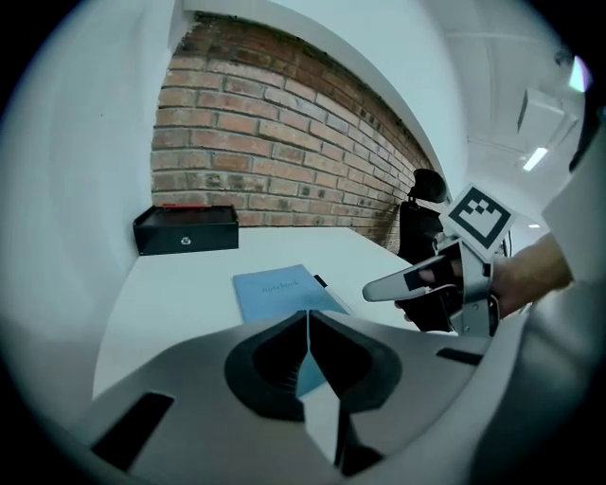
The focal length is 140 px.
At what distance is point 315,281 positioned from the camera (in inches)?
11.11

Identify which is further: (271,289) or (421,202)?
(421,202)

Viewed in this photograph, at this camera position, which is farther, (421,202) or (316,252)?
(421,202)

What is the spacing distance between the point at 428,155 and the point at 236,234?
4.859 feet

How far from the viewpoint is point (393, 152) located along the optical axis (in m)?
0.708

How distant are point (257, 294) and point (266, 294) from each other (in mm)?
16

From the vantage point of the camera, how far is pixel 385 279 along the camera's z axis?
14.7cm

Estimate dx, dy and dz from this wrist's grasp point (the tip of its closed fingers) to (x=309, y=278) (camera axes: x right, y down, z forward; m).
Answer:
(0.001, 0.022, 0.177)

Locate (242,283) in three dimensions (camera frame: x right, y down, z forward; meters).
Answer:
(-0.110, 0.074, 0.236)

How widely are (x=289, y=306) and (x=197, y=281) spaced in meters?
0.172

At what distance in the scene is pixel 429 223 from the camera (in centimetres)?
65.1

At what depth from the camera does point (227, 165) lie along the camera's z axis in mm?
361

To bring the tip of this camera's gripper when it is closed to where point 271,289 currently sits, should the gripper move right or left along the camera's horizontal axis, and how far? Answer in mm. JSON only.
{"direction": "left", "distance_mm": 67}

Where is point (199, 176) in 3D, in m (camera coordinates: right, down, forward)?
(-0.300, -0.186, 0.333)

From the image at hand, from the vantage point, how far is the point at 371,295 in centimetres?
15.7

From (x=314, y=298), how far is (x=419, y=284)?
0.545 ft

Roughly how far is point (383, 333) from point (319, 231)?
546 mm

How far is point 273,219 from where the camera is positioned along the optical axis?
51.9 centimetres

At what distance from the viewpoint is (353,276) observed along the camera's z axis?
1.133 feet

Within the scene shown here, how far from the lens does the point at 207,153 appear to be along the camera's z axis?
31.8cm

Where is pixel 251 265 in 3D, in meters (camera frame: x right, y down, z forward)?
(-0.117, 0.052, 0.301)

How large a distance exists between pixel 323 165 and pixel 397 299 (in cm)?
53.5

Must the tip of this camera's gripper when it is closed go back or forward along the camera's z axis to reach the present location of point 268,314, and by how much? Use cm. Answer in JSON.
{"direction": "forward", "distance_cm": 8.5}

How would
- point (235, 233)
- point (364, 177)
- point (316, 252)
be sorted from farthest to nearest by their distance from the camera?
1. point (364, 177)
2. point (316, 252)
3. point (235, 233)

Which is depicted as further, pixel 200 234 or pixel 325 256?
pixel 325 256

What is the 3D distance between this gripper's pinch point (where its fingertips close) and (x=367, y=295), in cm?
8.7

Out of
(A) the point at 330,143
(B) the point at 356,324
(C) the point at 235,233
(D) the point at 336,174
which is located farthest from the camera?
(D) the point at 336,174
